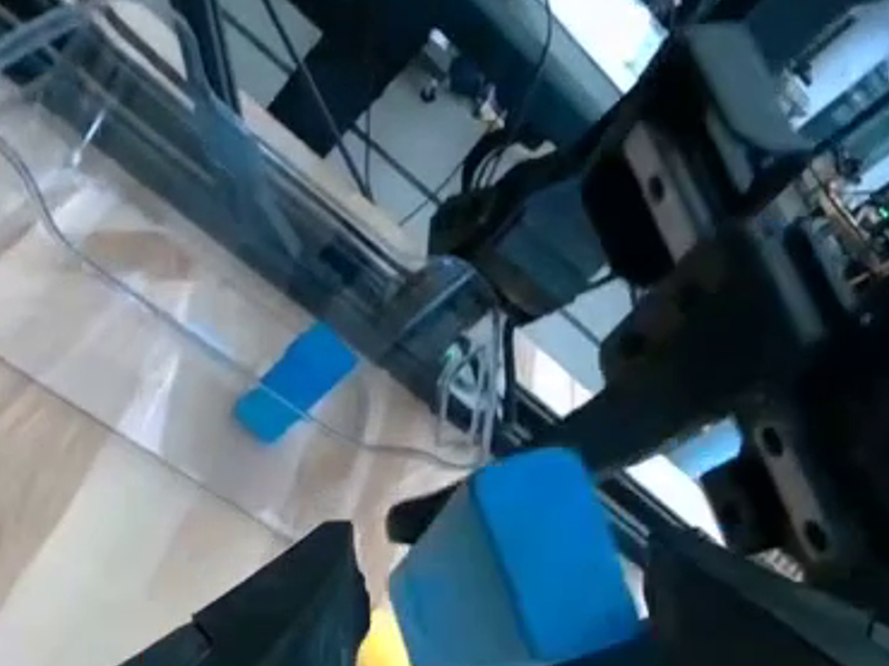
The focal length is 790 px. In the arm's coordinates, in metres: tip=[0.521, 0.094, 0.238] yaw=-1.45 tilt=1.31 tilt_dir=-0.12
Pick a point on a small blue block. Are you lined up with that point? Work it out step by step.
Small blue block: at (318, 359)
Spot straight below the gripper: (516, 558)
Error right in the picture ≈ 0.045 m (as if seen from straight overhead; perspective puts the point's pixel left of the landing spot)
Error up in the picture ≈ 0.252 m
Picture right, in the arm's axes = (cos(yaw), sin(yaw)) = (cos(-1.45), sin(-1.45)) = (0.121, -0.993)
Picture up, in the arm's axes = (-sin(yaw), cos(yaw)) = (0.993, 0.121)
Move = error right * picture right + error up * picture up = 0.045 * (0.121, -0.993) + 0.252 * (0.993, 0.121) = (0.256, -0.014) m
New position = tip + move = (0.521, 0.094) + (0.256, -0.014) = (0.777, 0.080) m
Length of the move = sqrt(0.256^2 + (-0.014)^2) = 0.256 m
Lined up (within 0.02 m)? 0.256 >= 0.02, so no
